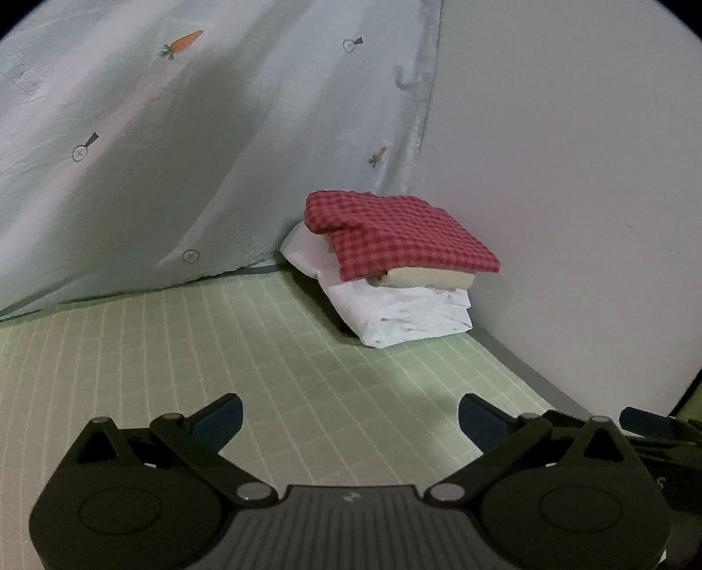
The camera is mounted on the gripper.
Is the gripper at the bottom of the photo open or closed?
Open
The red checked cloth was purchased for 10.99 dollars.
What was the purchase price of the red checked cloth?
10.99 dollars
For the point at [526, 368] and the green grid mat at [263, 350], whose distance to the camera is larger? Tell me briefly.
The point at [526, 368] is deeper.
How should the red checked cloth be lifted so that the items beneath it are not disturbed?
Grasp it gently and lift straight up
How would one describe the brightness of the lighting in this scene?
Rather dim and soft
